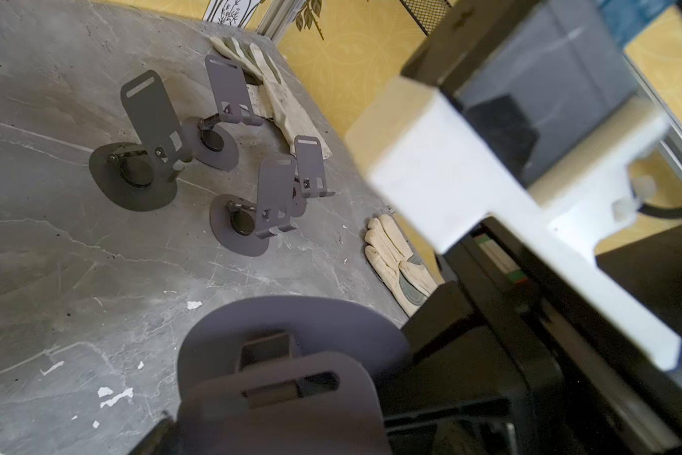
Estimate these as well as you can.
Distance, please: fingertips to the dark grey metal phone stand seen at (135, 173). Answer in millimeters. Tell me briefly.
Roughly 340 mm.
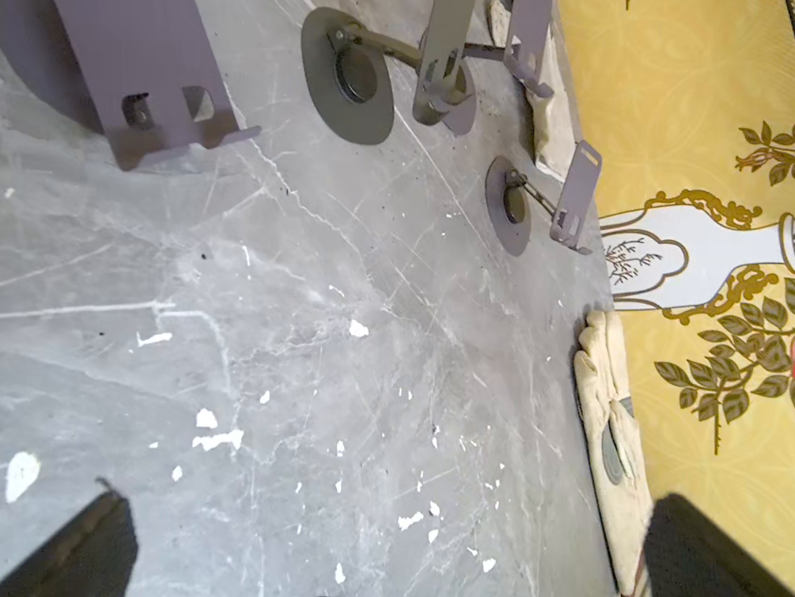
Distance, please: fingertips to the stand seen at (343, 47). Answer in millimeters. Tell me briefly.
Roughly 277 mm.
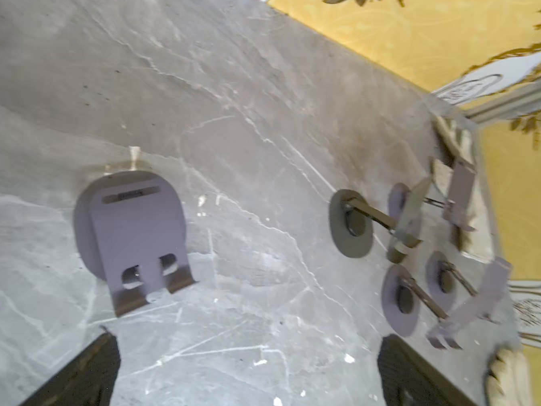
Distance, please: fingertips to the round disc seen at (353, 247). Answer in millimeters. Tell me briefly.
Roughly 281 mm.
